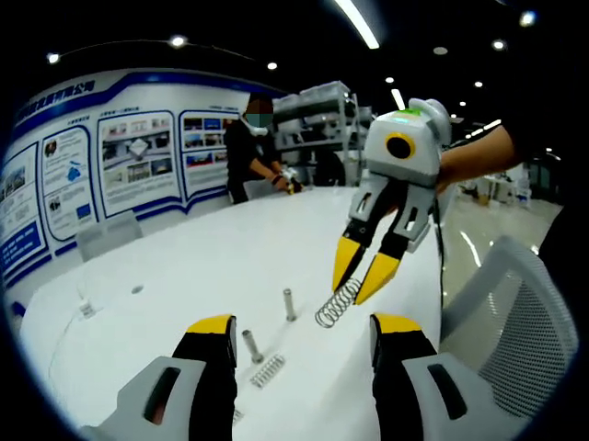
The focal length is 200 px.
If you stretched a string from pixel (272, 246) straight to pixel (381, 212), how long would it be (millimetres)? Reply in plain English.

About 422 mm, straight-line.

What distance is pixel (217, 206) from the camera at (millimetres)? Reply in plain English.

Looks like 2362 mm.

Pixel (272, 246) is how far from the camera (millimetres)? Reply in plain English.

Close to 565 mm.

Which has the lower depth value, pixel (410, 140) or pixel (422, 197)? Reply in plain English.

Pretty sure it's pixel (410, 140).

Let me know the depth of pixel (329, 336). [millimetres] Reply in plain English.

Depth: 243 mm.

